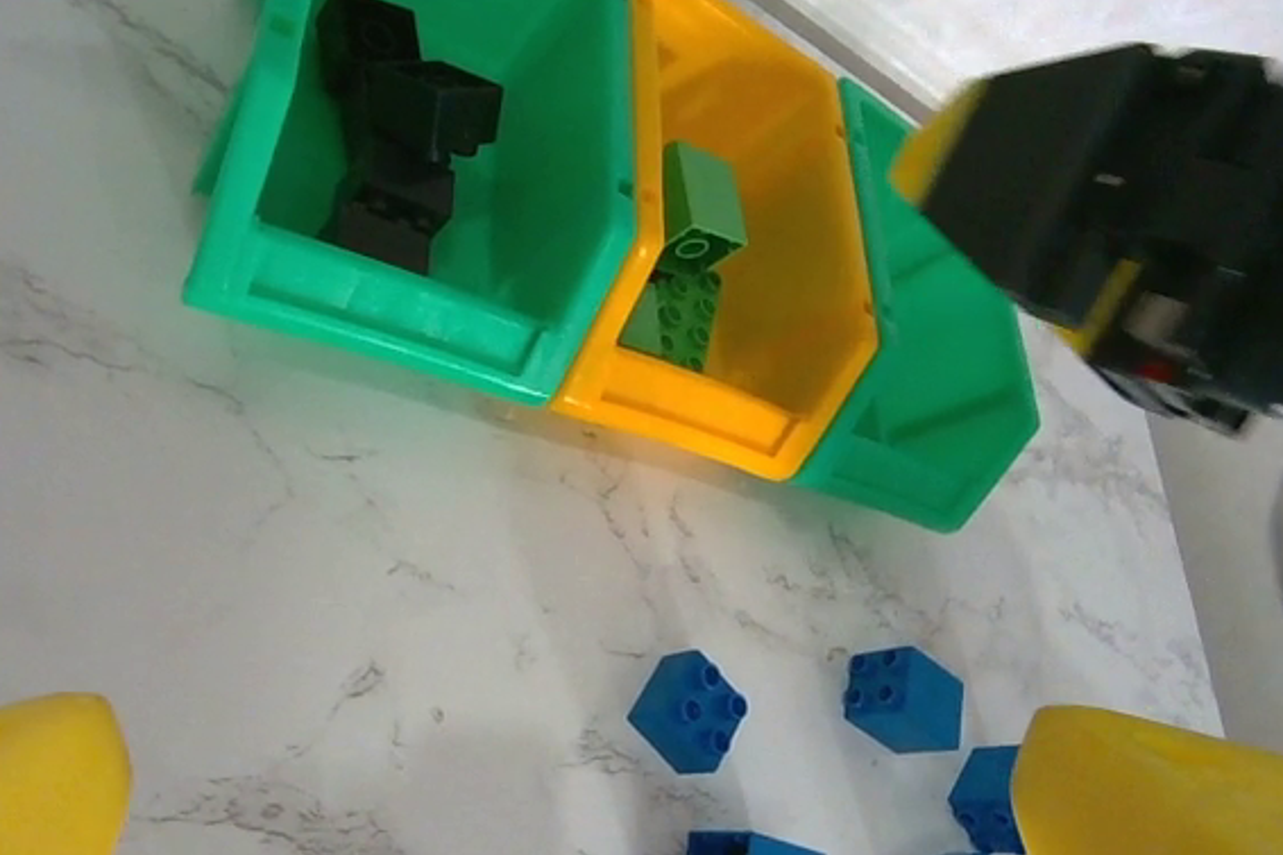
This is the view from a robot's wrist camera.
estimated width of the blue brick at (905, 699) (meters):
0.051
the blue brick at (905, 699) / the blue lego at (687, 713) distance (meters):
0.113
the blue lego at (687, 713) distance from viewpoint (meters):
0.313
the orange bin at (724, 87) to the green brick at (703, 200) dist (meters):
0.084
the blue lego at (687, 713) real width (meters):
0.036
